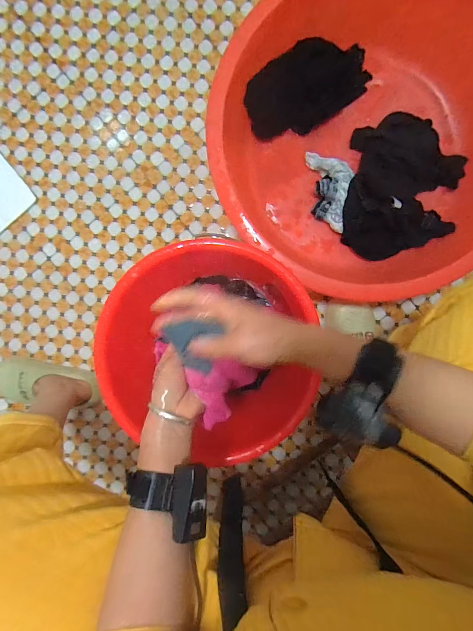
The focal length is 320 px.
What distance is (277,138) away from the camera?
712 mm

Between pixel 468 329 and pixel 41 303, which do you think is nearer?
pixel 468 329

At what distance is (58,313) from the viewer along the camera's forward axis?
74.7cm

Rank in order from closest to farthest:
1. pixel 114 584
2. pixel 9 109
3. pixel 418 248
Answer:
pixel 114 584 → pixel 418 248 → pixel 9 109

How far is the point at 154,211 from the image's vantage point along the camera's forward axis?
728 millimetres

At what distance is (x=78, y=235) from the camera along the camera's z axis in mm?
737

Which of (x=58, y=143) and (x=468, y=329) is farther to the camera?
(x=58, y=143)

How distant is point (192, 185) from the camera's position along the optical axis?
72.3cm

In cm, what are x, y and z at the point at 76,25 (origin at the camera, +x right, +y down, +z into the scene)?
(-36.7, -66.5, 72.5)

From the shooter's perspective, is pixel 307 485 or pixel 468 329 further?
pixel 307 485

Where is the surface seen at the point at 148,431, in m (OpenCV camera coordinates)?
(-0.103, 0.135, 0.369)

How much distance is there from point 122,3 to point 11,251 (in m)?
0.625

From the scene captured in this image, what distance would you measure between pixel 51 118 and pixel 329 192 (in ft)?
2.159

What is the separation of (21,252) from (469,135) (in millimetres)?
1013

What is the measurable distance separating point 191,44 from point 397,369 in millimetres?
841

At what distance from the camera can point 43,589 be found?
313 millimetres

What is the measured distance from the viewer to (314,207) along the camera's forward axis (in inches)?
27.59

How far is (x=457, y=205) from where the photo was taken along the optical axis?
0.656 m

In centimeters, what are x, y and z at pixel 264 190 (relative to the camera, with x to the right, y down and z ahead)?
(6.3, -28.5, 71.8)

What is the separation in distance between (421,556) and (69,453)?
0.733 metres

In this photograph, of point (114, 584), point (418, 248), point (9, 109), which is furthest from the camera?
point (9, 109)

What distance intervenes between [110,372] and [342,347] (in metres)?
0.324

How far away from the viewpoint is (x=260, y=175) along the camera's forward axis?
71.7 centimetres
